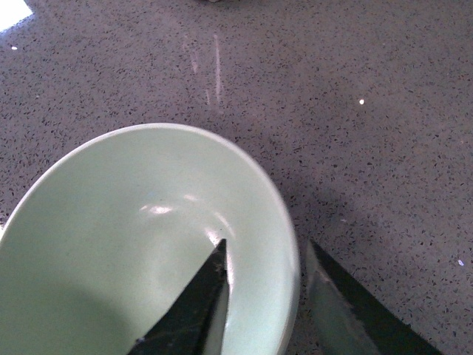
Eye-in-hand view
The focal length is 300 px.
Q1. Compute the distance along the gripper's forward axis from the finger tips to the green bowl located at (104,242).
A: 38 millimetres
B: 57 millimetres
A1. B: 57 millimetres

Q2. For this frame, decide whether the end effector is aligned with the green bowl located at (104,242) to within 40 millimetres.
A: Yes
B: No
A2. B: No

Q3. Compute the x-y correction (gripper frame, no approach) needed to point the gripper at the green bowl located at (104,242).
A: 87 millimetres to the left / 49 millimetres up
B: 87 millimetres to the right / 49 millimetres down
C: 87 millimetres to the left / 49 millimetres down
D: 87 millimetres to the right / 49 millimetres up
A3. C: 87 millimetres to the left / 49 millimetres down

